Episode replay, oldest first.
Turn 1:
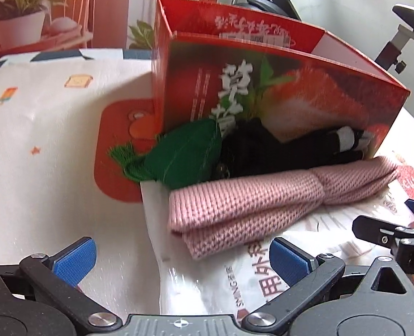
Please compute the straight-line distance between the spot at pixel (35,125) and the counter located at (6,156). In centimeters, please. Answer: Approximately 5.9 cm
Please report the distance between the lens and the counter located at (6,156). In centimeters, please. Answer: Approximately 23.3 cm
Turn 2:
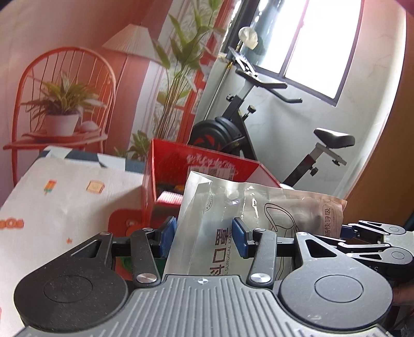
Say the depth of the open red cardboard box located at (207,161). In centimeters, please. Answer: Approximately 48.8 cm
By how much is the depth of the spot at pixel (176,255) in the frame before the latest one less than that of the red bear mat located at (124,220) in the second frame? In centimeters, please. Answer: 17.0 cm
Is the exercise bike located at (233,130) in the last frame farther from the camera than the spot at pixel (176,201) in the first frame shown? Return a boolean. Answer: True
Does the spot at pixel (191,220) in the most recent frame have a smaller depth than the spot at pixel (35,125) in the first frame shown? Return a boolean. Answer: True
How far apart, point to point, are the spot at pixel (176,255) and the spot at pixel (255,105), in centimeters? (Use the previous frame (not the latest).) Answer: Approximately 15.1 cm
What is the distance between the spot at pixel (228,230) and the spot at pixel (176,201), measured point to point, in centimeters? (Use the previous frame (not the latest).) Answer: Approximately 4.3 cm
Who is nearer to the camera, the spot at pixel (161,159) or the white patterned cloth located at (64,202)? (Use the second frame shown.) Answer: The white patterned cloth located at (64,202)
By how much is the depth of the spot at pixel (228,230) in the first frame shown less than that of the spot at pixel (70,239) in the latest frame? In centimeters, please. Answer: 8.3 cm
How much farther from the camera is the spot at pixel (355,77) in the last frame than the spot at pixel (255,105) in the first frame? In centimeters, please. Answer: 61.0 cm
